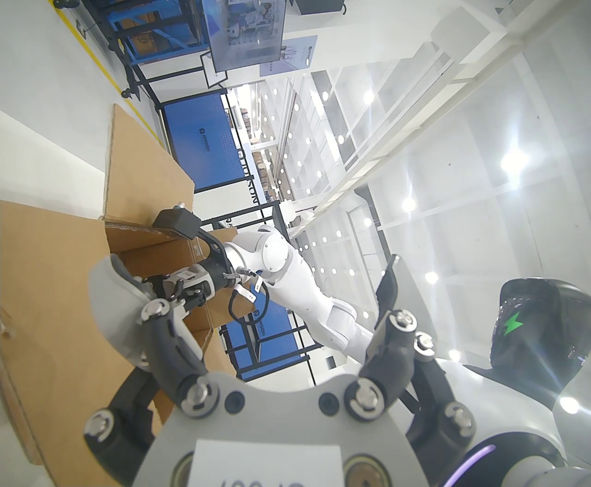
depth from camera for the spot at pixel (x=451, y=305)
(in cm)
426.0cm
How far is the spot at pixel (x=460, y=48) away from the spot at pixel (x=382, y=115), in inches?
69.5in
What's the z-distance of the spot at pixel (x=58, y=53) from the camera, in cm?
127.2cm
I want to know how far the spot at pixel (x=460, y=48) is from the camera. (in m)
2.895m
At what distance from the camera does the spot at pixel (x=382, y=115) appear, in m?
4.600m
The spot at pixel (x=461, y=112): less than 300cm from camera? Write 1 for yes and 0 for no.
0
